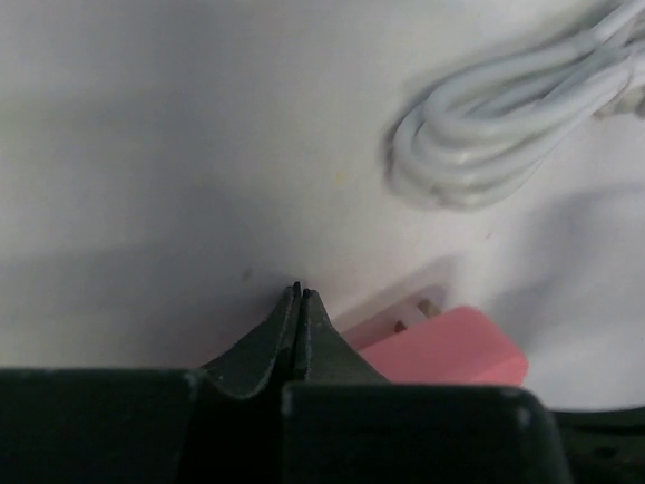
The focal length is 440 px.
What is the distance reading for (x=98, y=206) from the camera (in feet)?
0.349

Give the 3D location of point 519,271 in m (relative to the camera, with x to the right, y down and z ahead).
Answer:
(0.106, 0.016, 0.235)

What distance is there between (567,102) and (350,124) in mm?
67

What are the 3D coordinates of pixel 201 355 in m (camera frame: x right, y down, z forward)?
(-0.039, 0.036, 0.140)

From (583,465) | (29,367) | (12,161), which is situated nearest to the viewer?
(12,161)

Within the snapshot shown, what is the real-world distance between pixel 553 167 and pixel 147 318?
19.6 centimetres

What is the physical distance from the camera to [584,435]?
0.172 metres

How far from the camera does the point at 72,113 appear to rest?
0.316 ft

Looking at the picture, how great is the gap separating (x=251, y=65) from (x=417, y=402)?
0.104 metres

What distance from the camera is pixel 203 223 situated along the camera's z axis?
4.86 inches

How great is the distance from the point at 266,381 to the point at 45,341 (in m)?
0.074

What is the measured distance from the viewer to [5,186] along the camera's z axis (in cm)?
9.4

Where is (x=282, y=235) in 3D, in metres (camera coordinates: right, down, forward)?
(-0.013, -0.002, 0.140)

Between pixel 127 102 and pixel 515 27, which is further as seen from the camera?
pixel 515 27

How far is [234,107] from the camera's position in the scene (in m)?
0.116

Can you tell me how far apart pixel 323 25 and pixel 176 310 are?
92 millimetres

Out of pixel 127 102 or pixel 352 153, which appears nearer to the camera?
pixel 127 102

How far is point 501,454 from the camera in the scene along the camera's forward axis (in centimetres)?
3.0

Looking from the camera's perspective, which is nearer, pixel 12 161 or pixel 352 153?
pixel 12 161

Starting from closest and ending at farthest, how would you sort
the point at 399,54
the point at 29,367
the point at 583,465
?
1. the point at 29,367
2. the point at 399,54
3. the point at 583,465

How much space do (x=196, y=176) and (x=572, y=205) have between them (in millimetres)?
212

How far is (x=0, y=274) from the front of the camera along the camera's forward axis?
100 millimetres

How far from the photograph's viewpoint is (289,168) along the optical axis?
13.2 centimetres
